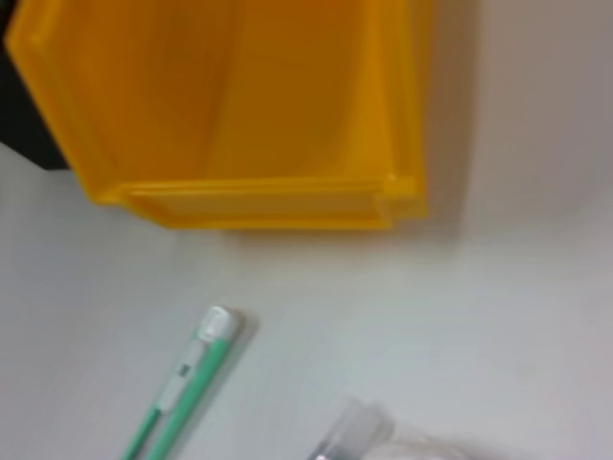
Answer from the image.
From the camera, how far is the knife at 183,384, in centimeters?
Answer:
~26.5 cm
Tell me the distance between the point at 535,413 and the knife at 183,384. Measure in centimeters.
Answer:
~15.0 cm
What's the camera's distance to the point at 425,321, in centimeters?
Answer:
~24.5 cm
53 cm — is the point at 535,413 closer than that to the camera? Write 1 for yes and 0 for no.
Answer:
1
